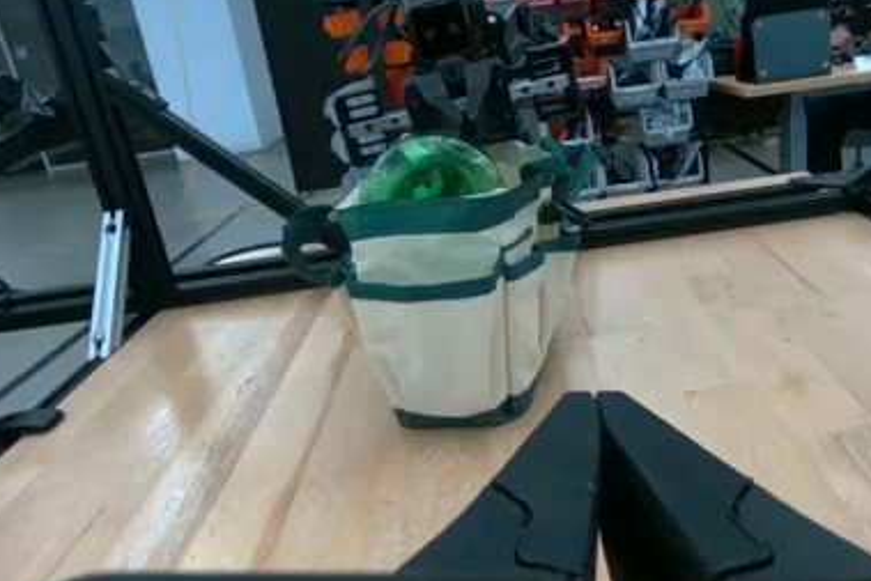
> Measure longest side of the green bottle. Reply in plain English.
From one end to the other, the green bottle is roughly 0.071 meters.
